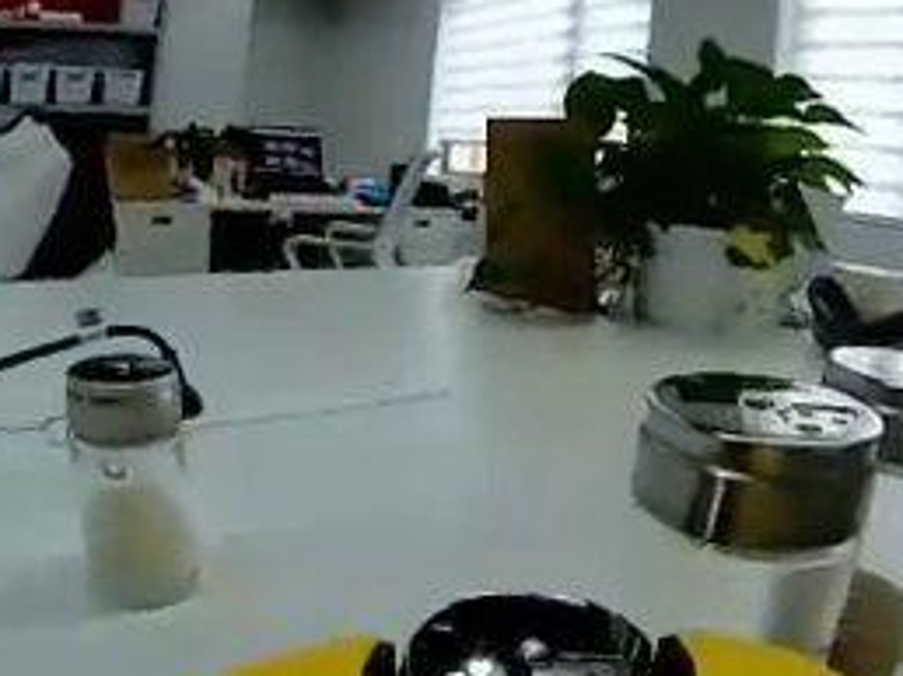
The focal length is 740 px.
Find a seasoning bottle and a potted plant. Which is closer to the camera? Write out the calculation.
Seasoning bottle: pixel (757, 464), depth ≈ 13.0 cm
Potted plant: pixel (708, 166), depth ≈ 85.4 cm
Compare the depths: 13.0 < 85.4
Answer: seasoning bottle
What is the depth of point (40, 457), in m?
0.339
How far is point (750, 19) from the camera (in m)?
2.545
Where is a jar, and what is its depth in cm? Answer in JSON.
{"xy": [127, 397], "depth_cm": 22.0}
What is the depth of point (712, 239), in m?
0.852
